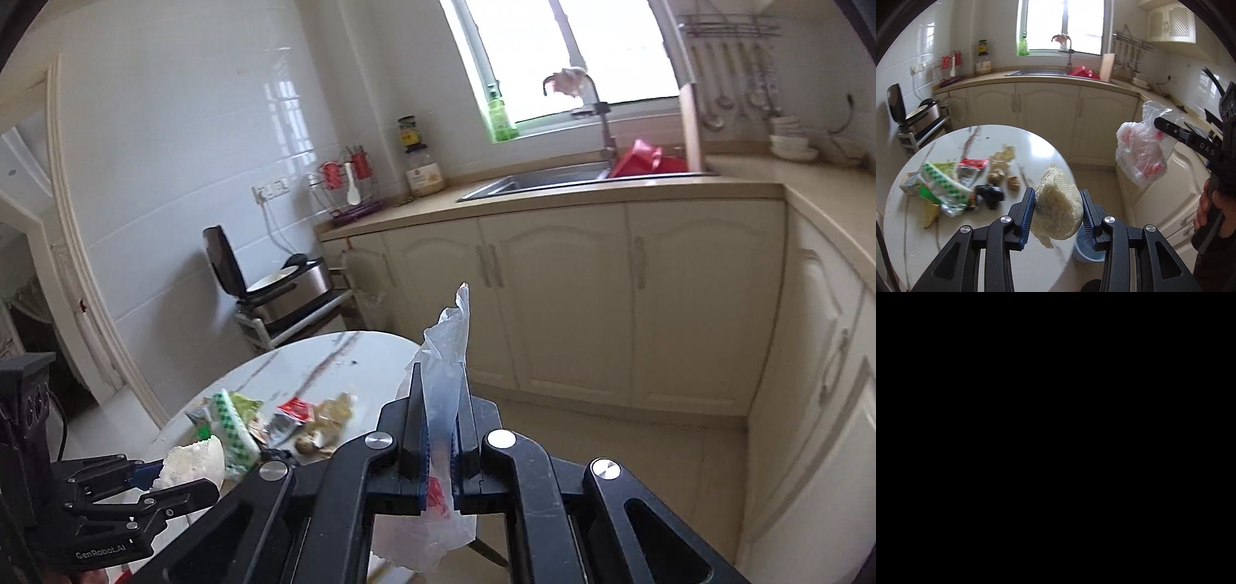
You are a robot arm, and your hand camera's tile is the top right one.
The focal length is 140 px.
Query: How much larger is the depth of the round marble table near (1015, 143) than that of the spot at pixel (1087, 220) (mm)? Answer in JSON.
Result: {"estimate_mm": 298}
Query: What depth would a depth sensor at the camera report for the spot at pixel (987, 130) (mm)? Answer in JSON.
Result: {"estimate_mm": 434}
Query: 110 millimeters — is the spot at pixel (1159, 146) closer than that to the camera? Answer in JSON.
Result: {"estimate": false}
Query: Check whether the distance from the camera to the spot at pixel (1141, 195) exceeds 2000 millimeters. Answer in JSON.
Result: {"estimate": false}
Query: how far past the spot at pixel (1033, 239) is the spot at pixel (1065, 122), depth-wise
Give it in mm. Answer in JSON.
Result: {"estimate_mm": 826}
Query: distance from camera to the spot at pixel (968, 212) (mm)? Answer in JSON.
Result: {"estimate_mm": 204}
